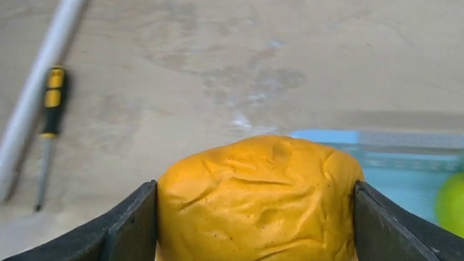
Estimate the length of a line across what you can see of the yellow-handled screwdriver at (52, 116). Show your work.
Physical span ≈ 19.5 cm
Opposite edges: (40, 210), (60, 66)
Apparent span = sqrt((60 - 40)^2 + (210 - 66)^2) = 145 px
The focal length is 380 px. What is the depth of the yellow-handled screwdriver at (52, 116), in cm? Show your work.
Depth = focal length * physical span / apparent span = 380 * 19.5 / 145 = 51.1 cm
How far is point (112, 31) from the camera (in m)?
0.551
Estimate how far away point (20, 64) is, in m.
0.591
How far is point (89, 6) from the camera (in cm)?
58.1
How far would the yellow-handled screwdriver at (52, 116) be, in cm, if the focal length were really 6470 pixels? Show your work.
Depth = focal length * physical span / apparent span = 6470 * 19.5 / 145 = 870.1 cm
